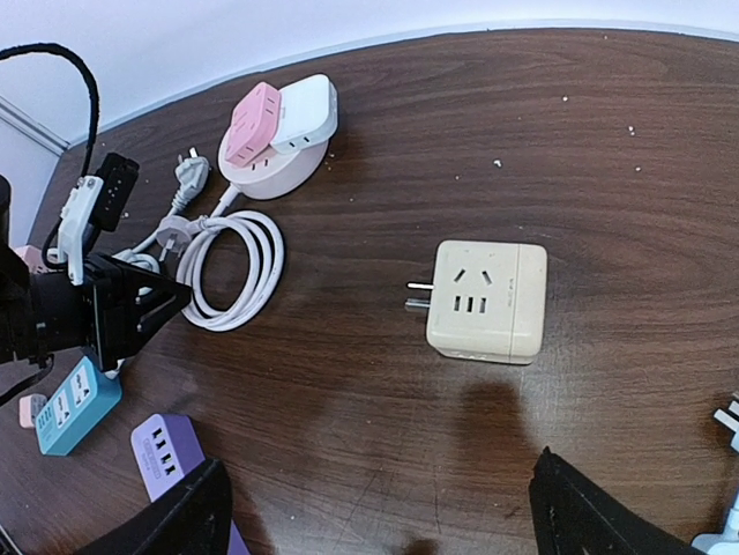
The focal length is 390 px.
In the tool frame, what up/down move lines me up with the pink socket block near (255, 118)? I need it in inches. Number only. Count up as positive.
+3.4
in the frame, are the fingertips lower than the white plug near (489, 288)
yes
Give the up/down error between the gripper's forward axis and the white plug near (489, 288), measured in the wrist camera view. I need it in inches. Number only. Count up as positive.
+0.3
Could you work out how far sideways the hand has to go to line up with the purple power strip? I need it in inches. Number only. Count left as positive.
+6.3
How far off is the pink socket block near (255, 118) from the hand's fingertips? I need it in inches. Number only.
10.8
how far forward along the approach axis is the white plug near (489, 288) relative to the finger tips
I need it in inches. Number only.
4.1
